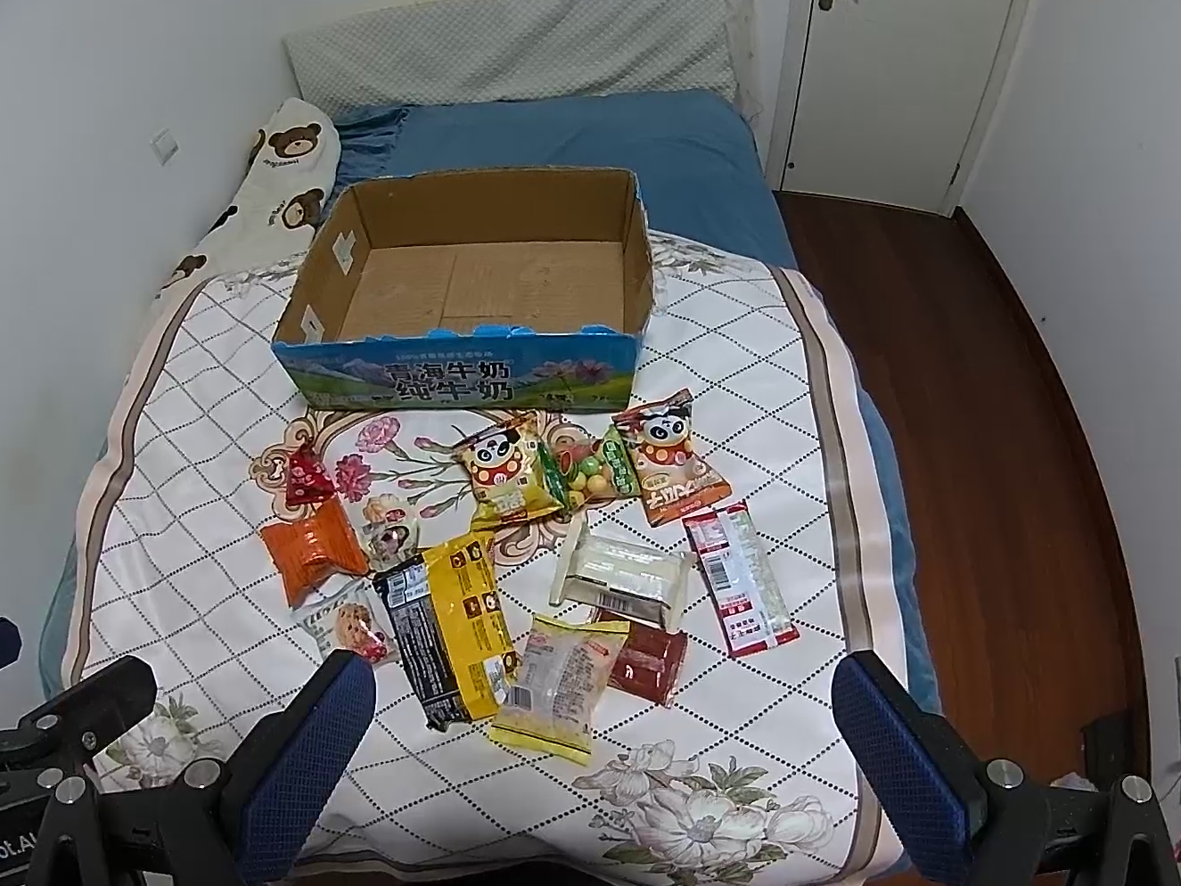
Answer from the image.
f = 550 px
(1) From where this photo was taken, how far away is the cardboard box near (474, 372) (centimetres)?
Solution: ~48.3 centimetres.
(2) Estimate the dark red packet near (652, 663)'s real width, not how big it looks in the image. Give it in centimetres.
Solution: ~5.1 centimetres.
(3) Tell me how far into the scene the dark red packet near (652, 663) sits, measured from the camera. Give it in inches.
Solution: ~17.4 inches.
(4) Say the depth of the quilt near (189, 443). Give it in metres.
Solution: ~0.508 metres.
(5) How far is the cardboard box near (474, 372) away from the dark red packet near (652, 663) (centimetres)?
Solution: ~30.0 centimetres.
